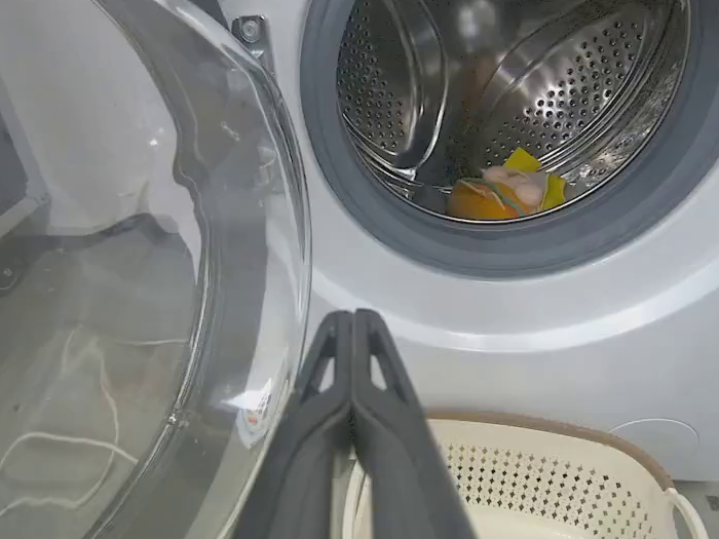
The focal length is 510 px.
the spot at pixel (485, 254) depth estimate (cm): 48.1
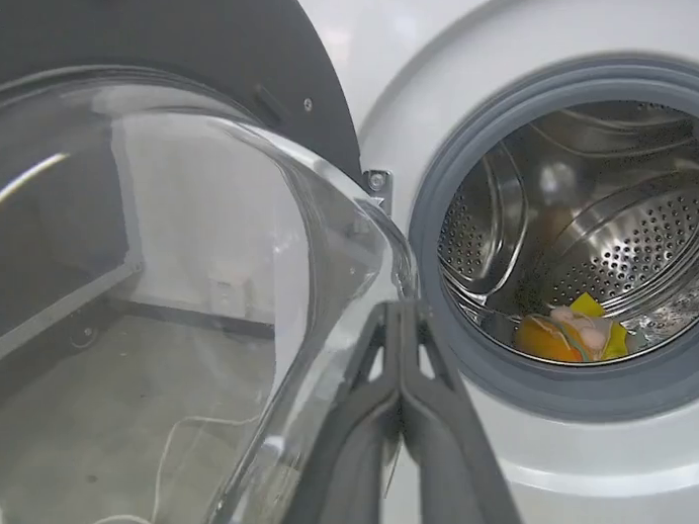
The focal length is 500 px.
the spot at pixel (600, 309) depth estimate (cm): 72.7
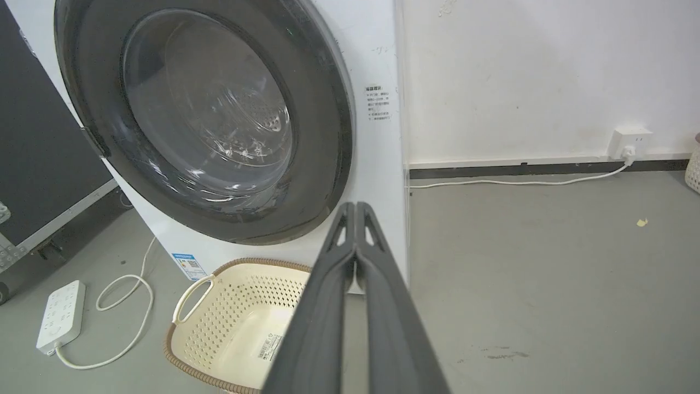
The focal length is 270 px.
the spot at pixel (616, 181) depth estimate (cm): 83.9
